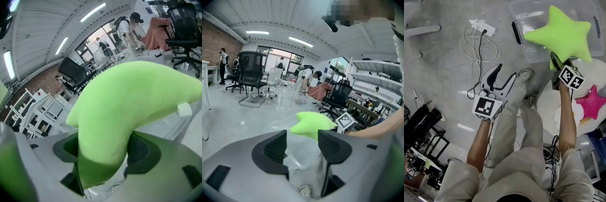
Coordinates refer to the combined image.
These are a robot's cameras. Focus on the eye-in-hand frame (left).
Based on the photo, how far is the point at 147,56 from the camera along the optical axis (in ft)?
2.07

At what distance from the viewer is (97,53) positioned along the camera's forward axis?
151.9 cm

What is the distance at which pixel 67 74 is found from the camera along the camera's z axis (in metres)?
1.19

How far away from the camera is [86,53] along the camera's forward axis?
388.0cm

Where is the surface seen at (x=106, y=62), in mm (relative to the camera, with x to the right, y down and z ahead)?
(128, -1005, 1410)

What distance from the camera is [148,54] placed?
0.94 m

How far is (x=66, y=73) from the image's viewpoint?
1165 mm

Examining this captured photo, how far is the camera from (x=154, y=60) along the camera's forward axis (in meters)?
0.63

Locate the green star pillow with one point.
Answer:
(128, 106)

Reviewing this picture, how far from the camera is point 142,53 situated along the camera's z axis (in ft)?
3.21
